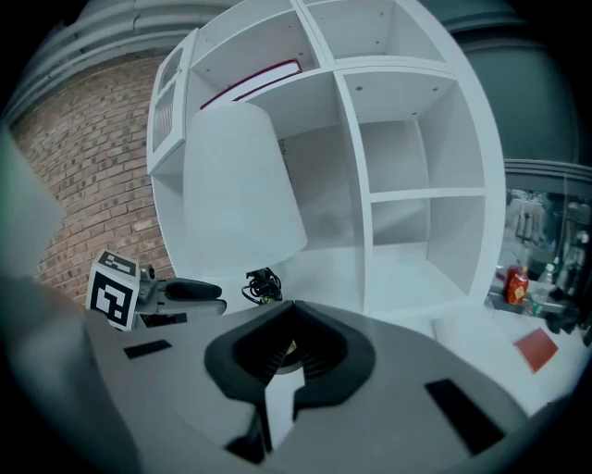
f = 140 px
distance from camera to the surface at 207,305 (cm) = 16
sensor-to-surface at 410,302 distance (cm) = 26
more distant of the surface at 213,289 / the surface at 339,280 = surface at 339,280
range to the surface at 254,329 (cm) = 7
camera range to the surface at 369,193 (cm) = 21
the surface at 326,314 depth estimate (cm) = 8
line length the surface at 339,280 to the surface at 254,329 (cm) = 40
